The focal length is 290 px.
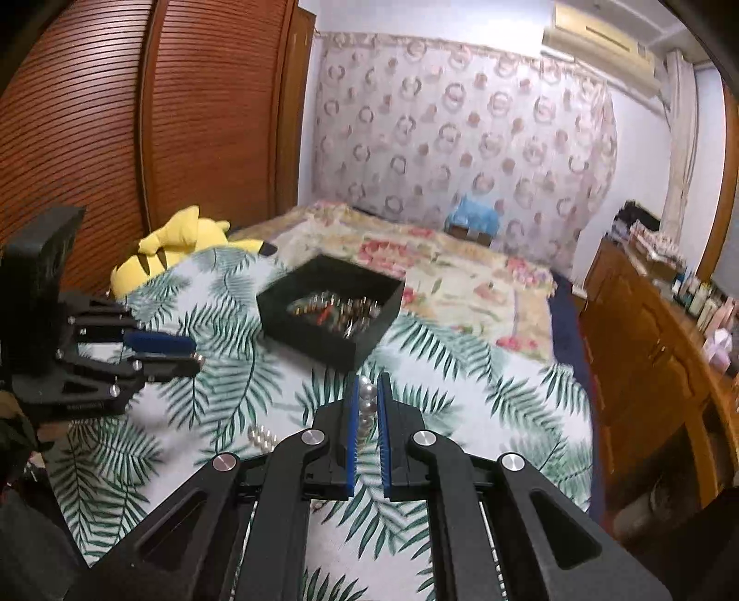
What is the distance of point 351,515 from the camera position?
18.1 centimetres

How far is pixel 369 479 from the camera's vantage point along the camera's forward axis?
20.7 cm

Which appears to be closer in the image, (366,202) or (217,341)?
(217,341)

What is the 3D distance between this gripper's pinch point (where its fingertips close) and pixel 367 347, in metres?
0.17

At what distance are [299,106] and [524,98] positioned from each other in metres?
1.69

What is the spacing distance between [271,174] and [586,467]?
5.159 feet

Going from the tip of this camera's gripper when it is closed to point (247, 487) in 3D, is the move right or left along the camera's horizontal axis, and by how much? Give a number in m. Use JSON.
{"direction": "left", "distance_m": 0.034}

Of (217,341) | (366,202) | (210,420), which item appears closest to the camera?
(210,420)

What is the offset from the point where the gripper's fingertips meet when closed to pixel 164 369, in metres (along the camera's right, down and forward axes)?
(-0.138, 0.002, 0.023)

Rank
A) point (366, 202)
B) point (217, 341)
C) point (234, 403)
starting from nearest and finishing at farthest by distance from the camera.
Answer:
1. point (234, 403)
2. point (217, 341)
3. point (366, 202)

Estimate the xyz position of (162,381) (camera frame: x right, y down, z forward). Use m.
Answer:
(-0.139, 0.047, 0.152)

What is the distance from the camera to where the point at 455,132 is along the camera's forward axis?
1.63 meters

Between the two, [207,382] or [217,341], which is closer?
[207,382]

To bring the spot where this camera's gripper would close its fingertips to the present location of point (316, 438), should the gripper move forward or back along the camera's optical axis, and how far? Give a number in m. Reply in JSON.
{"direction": "back", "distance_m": 0.052}

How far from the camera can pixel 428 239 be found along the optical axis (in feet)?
4.41

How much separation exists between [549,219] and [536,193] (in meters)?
0.21

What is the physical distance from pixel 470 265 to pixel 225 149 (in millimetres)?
1187

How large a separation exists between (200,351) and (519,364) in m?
0.40

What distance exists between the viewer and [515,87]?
1.27 m

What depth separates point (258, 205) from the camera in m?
1.29

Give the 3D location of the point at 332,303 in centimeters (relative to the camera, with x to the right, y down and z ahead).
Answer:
(-4.7, -1.2, 37.4)

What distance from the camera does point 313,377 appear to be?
28.8cm

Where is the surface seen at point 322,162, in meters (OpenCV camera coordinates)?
(-0.384, -1.245, 2.135)

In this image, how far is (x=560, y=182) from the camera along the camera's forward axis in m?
1.46

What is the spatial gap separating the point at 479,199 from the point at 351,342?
1955mm

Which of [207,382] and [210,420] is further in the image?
[207,382]

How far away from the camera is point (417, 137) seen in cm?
175.2
